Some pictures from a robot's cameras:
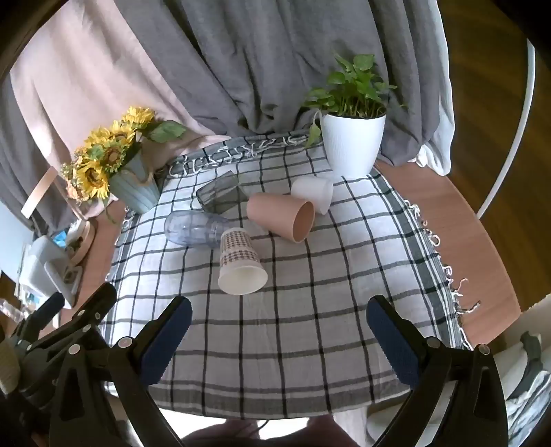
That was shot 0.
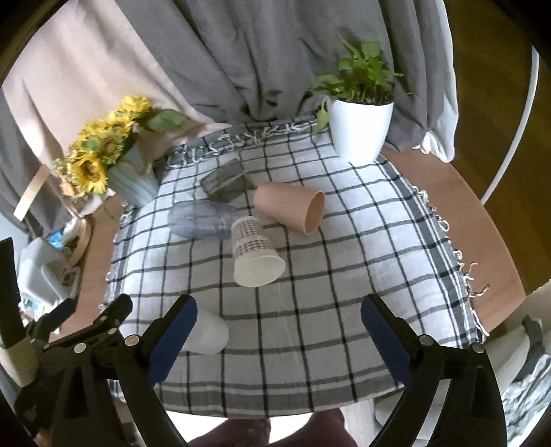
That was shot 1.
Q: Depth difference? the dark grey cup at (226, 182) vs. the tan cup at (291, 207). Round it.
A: Around 8 cm
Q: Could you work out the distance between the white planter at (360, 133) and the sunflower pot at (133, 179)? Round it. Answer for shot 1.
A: Around 51 cm
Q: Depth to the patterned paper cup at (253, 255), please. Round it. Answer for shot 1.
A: Around 27 cm
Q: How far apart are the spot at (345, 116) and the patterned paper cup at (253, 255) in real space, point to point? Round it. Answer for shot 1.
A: Around 30 cm
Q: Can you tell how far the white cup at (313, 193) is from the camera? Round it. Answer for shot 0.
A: Around 36 cm
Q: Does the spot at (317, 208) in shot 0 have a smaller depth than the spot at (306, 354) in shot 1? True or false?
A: False
